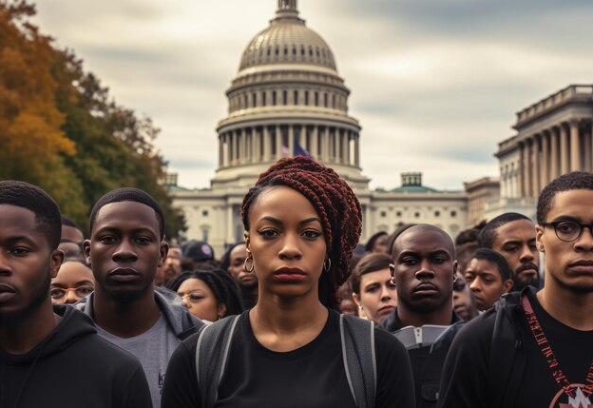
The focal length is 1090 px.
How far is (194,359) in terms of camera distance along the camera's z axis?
4.32 meters

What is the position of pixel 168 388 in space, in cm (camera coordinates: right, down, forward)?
(-51, 73, 431)

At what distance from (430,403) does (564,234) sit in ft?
5.28

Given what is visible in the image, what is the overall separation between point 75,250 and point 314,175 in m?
5.45

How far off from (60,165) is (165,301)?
34.8 metres

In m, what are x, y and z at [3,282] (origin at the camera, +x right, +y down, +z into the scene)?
(-1.14, 0.31, 4.24)

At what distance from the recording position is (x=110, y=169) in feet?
163

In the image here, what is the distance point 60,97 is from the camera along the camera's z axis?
44314mm

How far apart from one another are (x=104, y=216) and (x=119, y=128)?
5062 centimetres

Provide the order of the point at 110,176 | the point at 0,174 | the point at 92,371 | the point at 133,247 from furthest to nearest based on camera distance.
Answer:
the point at 110,176 → the point at 0,174 → the point at 133,247 → the point at 92,371

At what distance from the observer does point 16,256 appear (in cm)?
432

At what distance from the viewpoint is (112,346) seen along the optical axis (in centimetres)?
434

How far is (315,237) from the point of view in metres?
4.51

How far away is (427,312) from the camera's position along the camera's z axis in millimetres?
6582

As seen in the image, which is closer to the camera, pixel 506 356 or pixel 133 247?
pixel 506 356

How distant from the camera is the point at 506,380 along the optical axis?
14.3 feet

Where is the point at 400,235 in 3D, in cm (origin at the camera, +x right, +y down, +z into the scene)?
(67, 20, 701)

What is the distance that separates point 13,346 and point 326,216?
1.36 metres

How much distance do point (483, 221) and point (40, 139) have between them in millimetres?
24550

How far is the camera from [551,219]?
4.69m

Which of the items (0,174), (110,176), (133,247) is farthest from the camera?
(110,176)

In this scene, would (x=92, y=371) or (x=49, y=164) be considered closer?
(x=92, y=371)
